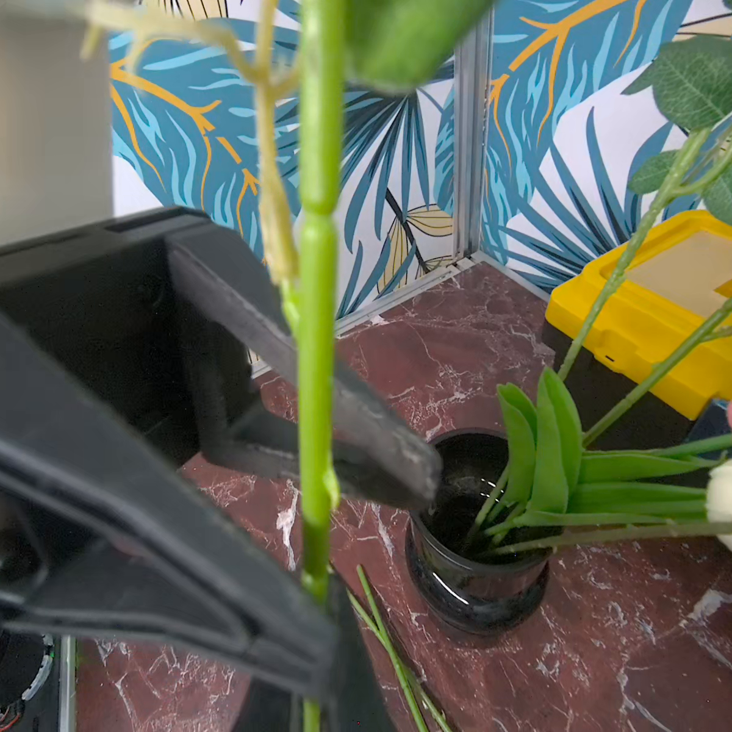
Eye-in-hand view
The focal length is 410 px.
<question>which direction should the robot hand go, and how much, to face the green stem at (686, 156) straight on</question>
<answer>To point right at the green stem at (686, 156), I need to shift 18.3 centimetres right and 8.1 centimetres up.</answer>
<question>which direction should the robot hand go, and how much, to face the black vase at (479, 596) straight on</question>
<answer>To point right at the black vase at (479, 596), I need to shift 11.4 centimetres right and 17.0 centimetres down.</answer>
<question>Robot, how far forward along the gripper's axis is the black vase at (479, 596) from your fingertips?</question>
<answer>Along the gripper's pointing direction, the black vase at (479, 596) lies ahead of the fingertips by 12.1 centimetres.</answer>
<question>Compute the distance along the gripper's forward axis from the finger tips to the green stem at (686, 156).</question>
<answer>The fingertips would come level with the green stem at (686, 156) after a forward move of 16.0 centimetres.</answer>
